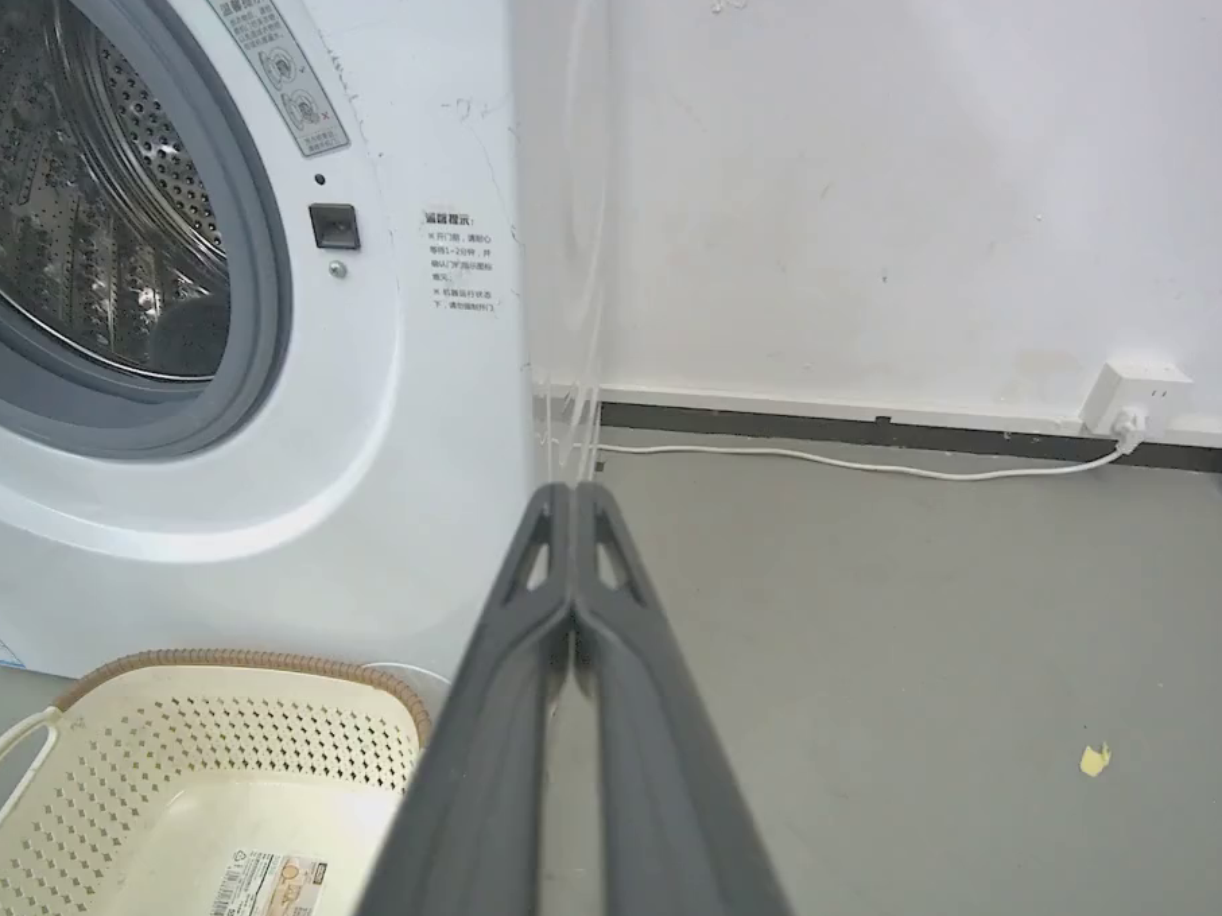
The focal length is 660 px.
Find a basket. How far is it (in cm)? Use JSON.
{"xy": [185, 835], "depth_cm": 54.2}
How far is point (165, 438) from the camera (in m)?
0.43
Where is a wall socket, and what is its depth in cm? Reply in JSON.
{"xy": [1148, 387], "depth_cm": 79.6}
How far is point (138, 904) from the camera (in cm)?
50.1
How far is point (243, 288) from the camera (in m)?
0.35
